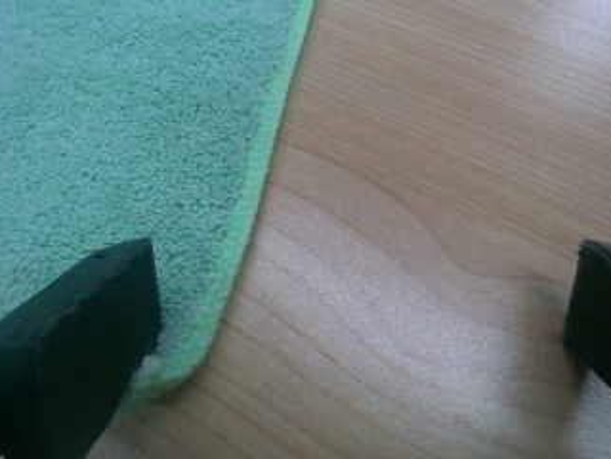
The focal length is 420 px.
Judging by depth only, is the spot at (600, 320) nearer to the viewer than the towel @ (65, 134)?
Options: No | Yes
Yes

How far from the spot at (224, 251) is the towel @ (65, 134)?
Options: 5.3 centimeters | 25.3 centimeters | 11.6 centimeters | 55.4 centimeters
5.3 centimeters

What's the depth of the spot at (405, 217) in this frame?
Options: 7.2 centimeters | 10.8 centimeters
10.8 centimeters

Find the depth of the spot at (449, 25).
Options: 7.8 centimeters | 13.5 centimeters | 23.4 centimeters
13.5 centimeters

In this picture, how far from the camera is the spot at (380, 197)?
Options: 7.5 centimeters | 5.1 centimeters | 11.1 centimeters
11.1 centimeters

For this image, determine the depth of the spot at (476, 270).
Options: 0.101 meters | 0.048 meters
0.101 meters

